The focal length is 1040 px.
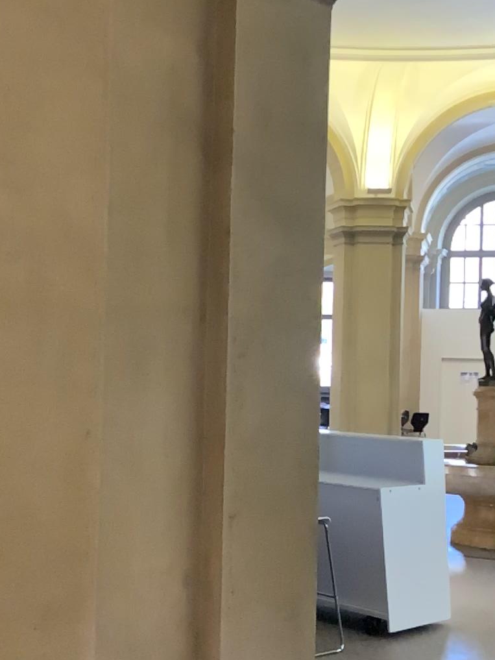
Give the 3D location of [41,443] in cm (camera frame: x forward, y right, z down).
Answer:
(305, -61, 34)

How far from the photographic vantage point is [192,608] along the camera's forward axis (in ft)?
12.0

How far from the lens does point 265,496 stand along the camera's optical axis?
379cm

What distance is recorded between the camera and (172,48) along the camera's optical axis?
366 centimetres

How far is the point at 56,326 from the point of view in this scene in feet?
10.2

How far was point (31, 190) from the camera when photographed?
303 centimetres

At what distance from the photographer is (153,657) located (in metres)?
3.51

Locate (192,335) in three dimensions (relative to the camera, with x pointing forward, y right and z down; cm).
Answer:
(368, -20, 2)

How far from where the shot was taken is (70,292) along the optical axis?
3168mm

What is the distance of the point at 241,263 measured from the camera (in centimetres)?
375

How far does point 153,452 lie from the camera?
3547 millimetres

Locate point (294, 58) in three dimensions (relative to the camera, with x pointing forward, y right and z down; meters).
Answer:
(3.86, 0.17, -1.00)
